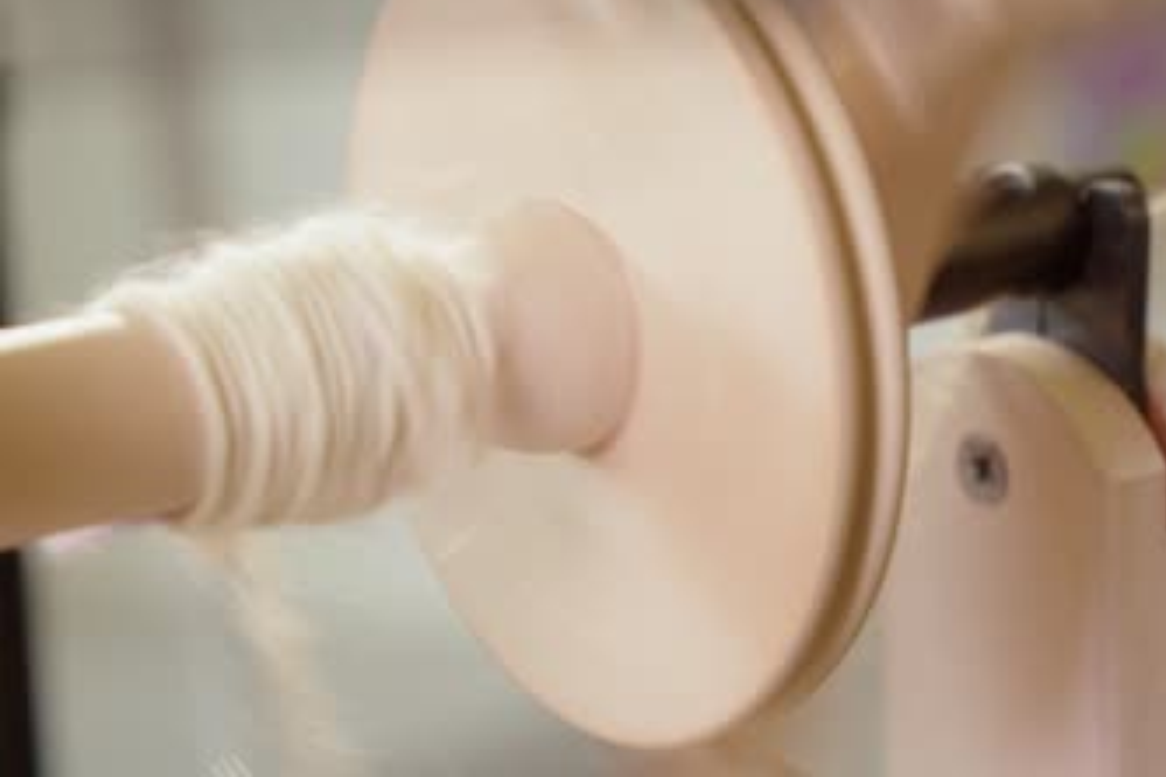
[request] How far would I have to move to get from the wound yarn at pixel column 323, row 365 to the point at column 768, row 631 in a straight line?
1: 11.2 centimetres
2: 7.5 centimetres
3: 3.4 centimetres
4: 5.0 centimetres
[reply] 2
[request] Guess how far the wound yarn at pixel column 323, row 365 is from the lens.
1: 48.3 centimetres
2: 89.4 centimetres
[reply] 1
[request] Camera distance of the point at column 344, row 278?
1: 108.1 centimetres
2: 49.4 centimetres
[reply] 2
